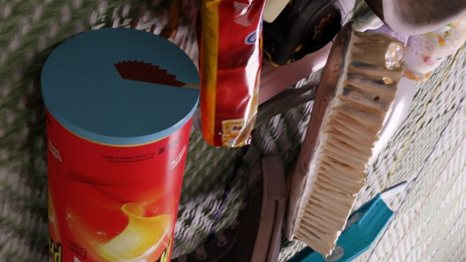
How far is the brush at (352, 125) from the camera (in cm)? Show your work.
Opposite edges: (379, 31), (301, 242)
Actual span across the line of sight ≈ 18.2 cm
Span in pixels = √((379 - 301)² + (242 - 31)²) = 225 px
Focal length ≈ 790 px
Distance from the camera = focal length · actual span / span in pixels = 790 · 18.2 / 225 = 63.9 cm
